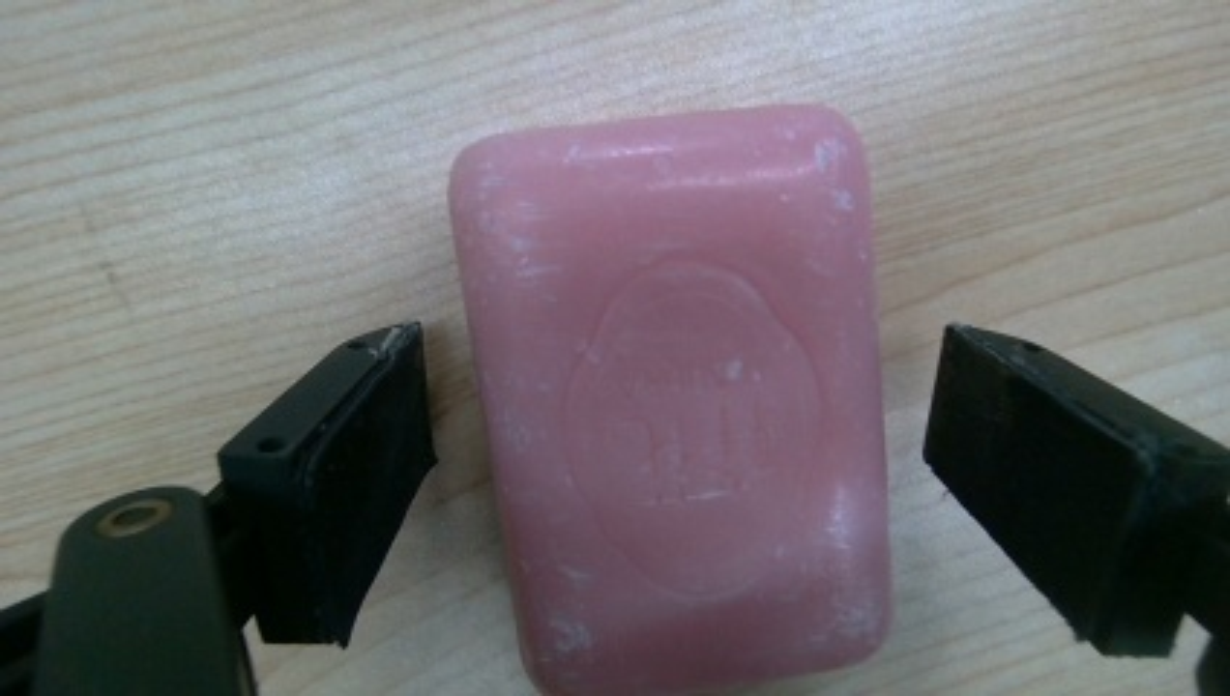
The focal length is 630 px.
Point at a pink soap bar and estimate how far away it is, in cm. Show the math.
Location: (662, 236)
Edges: (488, 424), (880, 383)
Size in the image = √((880 - 488)² + (424 - 383)²) = 394 px
Physical size ≈ 5.0 cm
Distance = focal length × physical size / size in the image = 630 × 5.0 / 394 = 8.0 cm
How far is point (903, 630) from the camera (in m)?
0.117
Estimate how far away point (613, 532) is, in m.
0.079
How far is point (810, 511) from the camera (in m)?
0.080
